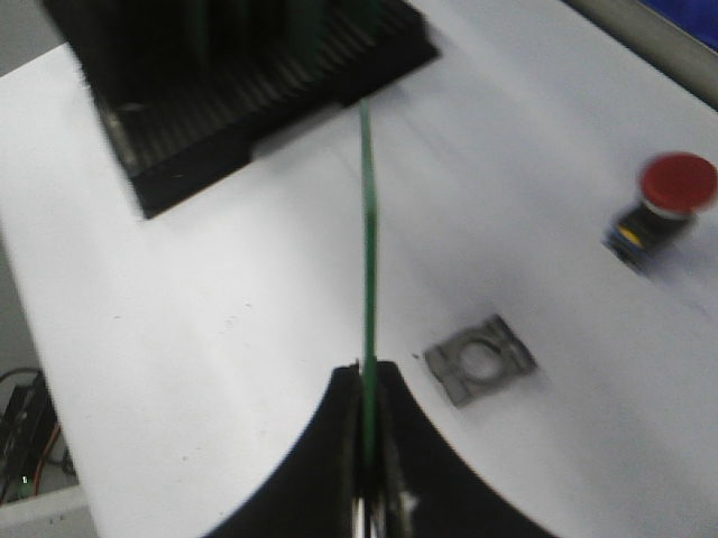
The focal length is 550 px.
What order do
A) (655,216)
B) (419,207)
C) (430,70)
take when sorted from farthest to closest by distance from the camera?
(430,70) > (419,207) > (655,216)

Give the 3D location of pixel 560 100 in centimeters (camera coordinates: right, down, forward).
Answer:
(15.3, -11.7, 41.6)

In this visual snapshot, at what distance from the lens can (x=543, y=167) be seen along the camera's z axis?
1.281ft

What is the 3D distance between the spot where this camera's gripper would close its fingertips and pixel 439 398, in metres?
0.222

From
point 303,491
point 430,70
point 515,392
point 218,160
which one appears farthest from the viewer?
point 430,70

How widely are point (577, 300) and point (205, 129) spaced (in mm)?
286

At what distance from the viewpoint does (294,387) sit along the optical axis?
346mm

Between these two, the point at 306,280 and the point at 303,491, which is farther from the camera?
the point at 306,280

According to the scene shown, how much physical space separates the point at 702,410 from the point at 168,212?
1.229ft

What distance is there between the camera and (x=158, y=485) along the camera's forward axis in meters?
0.331

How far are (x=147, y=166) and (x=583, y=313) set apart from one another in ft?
1.031

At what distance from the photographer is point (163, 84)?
45.5cm

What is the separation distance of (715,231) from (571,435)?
161 millimetres

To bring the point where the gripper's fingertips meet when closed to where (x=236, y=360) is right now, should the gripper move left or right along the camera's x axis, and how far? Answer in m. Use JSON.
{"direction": "left", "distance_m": 0.081}

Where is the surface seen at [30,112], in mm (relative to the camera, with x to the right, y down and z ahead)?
(-298, -132, 512)

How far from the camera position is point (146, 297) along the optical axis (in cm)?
39.5

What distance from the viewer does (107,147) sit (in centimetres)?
47.4

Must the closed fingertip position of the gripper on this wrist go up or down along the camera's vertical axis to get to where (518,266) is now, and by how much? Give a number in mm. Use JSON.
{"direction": "up", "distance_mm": 25}

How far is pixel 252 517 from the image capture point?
0.214ft

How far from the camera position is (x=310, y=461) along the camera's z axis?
0.256 ft

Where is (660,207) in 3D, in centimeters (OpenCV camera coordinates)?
(15.7, -2.5, 28.8)

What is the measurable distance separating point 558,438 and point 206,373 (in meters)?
0.216

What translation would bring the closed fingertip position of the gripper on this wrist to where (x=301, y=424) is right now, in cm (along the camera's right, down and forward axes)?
(-3.6, 6.9, 21.8)

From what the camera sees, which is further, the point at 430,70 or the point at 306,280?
the point at 430,70

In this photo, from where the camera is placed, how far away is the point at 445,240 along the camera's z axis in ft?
1.235

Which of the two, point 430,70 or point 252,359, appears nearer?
point 252,359
